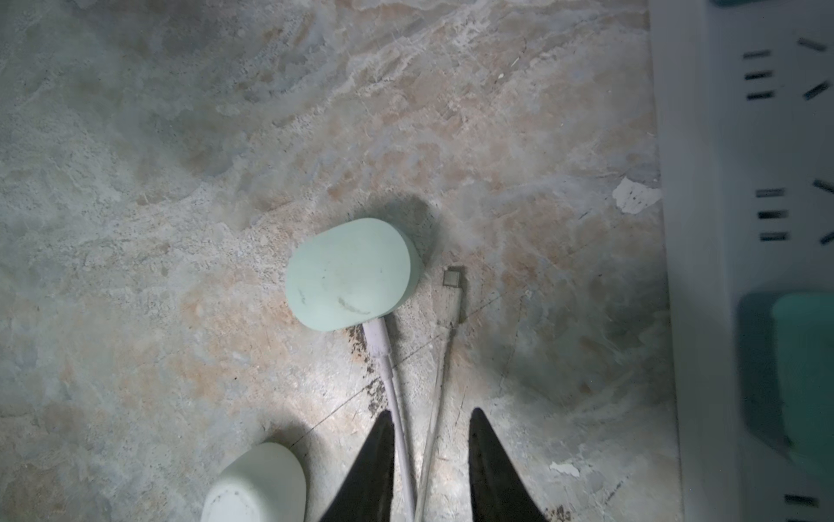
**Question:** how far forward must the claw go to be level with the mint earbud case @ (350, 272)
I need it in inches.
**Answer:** Approximately 1.7 in

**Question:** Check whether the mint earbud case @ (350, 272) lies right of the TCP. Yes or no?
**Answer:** No

